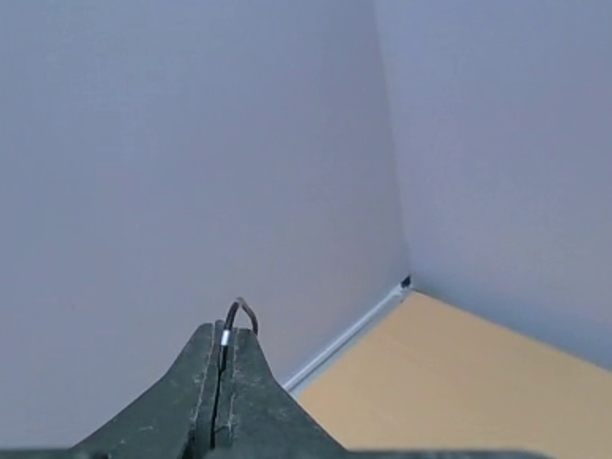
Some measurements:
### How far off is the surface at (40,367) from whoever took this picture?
approx. 64.4 cm

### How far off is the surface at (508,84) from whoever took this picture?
approx. 79.2 cm

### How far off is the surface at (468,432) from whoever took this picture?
approx. 81.6 cm

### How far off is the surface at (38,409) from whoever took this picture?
approx. 65.6 cm

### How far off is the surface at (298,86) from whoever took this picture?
approx. 79.9 cm

